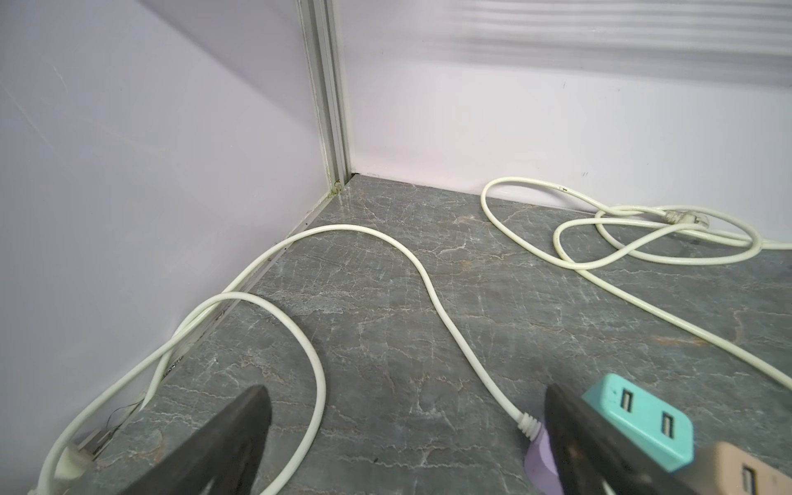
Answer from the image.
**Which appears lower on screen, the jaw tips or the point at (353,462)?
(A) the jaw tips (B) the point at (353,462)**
B

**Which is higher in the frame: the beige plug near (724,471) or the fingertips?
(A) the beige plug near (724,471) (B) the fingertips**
B

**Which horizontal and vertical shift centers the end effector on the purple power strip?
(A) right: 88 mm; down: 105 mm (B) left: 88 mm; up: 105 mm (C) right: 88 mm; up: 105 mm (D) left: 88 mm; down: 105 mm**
A

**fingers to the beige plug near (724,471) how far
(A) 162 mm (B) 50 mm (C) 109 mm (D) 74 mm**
A

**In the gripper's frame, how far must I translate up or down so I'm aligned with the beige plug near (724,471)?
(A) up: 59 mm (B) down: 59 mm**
B

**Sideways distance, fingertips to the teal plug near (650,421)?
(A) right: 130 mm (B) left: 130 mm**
A

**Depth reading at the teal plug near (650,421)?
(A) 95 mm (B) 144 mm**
B

